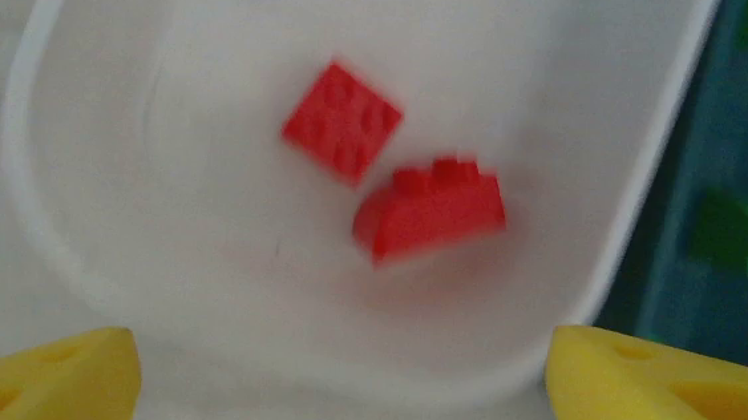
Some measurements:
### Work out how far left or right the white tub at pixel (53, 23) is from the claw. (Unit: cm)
Left 6.7 cm

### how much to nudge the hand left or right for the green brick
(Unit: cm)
Right 15.8 cm

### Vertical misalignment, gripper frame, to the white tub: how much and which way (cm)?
Up 4.7 cm

